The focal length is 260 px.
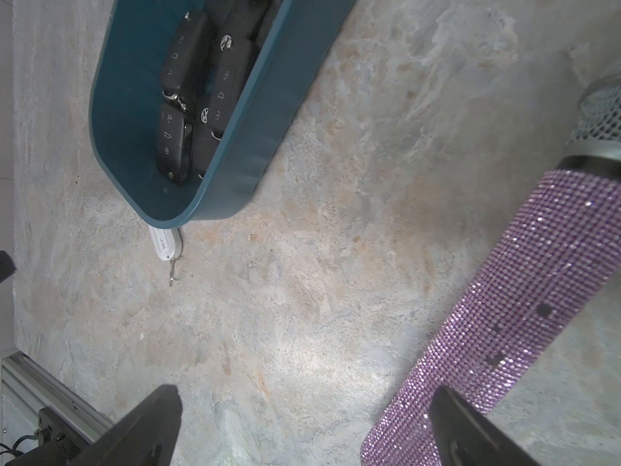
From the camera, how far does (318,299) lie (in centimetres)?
20.6

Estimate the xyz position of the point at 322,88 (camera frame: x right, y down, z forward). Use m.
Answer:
(0.009, -0.102, 0.204)

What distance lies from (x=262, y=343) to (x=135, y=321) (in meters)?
0.199

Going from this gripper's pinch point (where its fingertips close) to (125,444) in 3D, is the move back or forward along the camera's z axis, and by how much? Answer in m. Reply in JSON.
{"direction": "back", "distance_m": 0.032}

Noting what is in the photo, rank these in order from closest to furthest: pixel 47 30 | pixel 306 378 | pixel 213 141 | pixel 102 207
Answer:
pixel 306 378, pixel 213 141, pixel 102 207, pixel 47 30

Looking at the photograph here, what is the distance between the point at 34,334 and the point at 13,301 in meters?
0.112

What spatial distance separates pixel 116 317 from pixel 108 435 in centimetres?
35.1

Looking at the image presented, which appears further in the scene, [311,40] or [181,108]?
[181,108]

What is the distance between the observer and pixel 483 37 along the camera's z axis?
159mm

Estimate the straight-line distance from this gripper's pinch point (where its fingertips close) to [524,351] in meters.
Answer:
0.103

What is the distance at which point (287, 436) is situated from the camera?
21.9cm

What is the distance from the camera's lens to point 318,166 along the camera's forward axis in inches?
8.11

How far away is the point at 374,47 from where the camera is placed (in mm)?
187

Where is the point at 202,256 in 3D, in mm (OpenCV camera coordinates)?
(-110, 23, 264)

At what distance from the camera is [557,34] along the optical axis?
0.145 meters

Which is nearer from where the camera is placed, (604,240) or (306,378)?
(604,240)

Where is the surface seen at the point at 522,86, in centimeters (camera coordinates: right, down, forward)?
(11.7, -7.5, 15.1)

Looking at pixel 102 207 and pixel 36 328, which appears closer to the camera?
pixel 102 207

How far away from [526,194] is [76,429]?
62.3 cm

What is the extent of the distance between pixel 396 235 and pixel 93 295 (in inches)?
16.79

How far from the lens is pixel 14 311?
51.6cm

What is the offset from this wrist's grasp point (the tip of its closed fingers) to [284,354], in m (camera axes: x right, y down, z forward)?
(-0.021, 0.044, 0.128)

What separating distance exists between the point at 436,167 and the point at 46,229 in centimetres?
60.0

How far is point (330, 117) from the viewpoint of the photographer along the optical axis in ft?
0.662

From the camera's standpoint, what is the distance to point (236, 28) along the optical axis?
220 mm

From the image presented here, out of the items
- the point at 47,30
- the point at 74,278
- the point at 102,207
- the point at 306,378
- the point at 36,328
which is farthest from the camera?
the point at 36,328

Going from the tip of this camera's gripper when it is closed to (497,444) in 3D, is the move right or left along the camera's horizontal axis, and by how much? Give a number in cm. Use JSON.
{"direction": "right", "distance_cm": 4.9}
